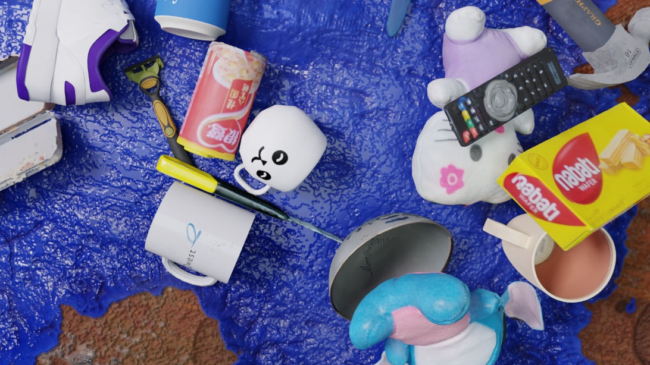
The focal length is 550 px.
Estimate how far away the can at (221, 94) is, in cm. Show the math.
Edge pixels: (239, 49), (203, 156)
Actual size across the view ~ 12.7 cm
Size in pixels = sqrt((239 - 203)**2 + (156 - 49)**2) = 113 px
Depth = focal length * actual size / size in pixels = 550 * 12.7 / 113 = 61.8 cm
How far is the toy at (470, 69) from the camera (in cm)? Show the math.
Edge pixels: (481, 9), (441, 204)
Actual size across the view ~ 21.5 cm
Size in pixels = sqrt((481 - 441)**2 + (204 - 9)**2) = 199 px
Depth = focal length * actual size / size in pixels = 550 * 21.5 / 199 = 59.4 cm
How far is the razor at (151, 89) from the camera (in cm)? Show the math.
Edge pixels: (140, 61), (192, 165)
Actual size across the view ~ 13.5 cm
Size in pixels = sqrt((192 - 140)**2 + (165 - 61)**2) = 116 px
Depth = focal length * actual size / size in pixels = 550 * 13.5 / 116 = 64.0 cm
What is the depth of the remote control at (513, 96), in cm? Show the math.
Edge pixels: (451, 128), (560, 65)
Actual size across the view ~ 12.6 cm
Size in pixels = sqrt((560 - 451)**2 + (128 - 65)**2) = 126 px
Depth = focal length * actual size / size in pixels = 550 * 12.6 / 126 = 55.0 cm
